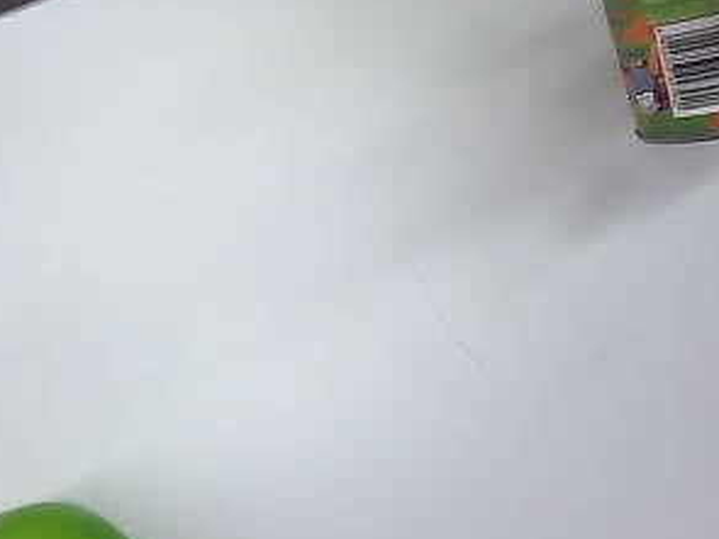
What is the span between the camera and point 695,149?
525 millimetres

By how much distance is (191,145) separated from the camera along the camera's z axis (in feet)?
1.567

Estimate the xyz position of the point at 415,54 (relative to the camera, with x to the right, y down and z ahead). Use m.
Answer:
(0.026, -0.100, 0.514)

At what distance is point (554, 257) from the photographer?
49.3 centimetres

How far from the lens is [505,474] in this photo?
457mm

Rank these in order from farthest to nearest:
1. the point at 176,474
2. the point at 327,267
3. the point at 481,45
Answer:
the point at 481,45 → the point at 327,267 → the point at 176,474

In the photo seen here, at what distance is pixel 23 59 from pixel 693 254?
31.0cm

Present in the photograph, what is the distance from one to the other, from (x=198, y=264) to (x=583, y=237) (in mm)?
171

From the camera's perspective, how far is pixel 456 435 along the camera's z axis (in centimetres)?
45.8

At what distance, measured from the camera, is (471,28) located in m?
0.525

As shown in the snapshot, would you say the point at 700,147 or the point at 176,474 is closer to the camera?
the point at 176,474

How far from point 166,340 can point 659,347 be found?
0.686 feet

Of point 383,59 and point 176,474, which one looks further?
point 383,59

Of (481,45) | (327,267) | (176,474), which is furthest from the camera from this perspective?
(481,45)

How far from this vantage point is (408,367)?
46.4 cm

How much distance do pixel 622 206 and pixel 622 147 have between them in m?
0.030

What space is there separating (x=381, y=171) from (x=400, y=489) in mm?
136

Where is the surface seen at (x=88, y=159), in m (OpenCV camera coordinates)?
(-0.116, -0.047, 0.466)

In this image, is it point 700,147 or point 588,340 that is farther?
point 700,147

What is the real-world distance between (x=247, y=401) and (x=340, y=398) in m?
0.038

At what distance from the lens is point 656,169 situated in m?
0.518

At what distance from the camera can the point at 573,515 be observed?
1.498ft

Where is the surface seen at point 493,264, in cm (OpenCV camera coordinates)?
(5.8, -0.2, 48.6)
